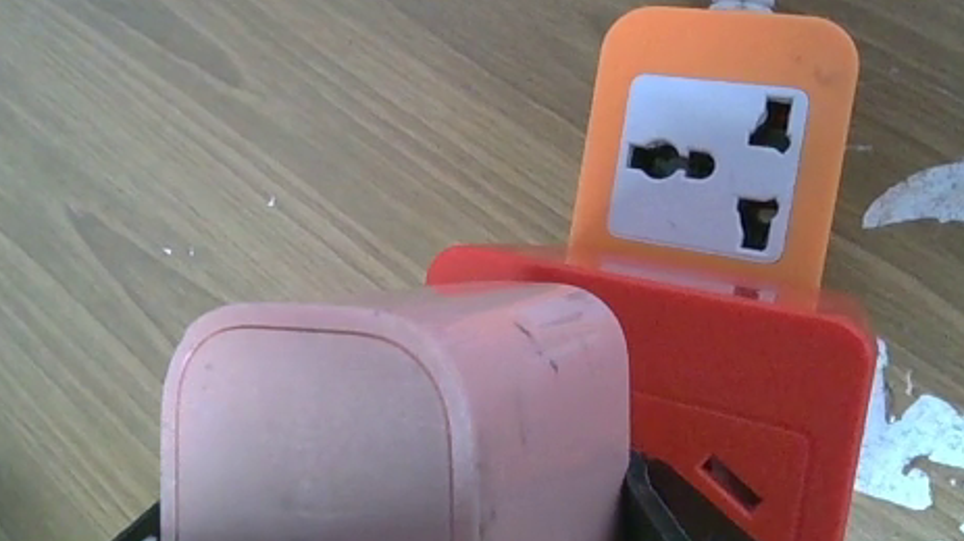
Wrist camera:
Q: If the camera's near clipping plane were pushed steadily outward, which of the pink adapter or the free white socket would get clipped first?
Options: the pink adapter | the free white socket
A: the pink adapter
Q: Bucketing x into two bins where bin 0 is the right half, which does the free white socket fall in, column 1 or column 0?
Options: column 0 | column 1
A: column 0
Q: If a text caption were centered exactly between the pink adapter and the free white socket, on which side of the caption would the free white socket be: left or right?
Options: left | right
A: right
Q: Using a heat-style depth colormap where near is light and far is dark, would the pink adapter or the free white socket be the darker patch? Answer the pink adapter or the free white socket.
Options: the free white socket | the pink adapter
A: the free white socket
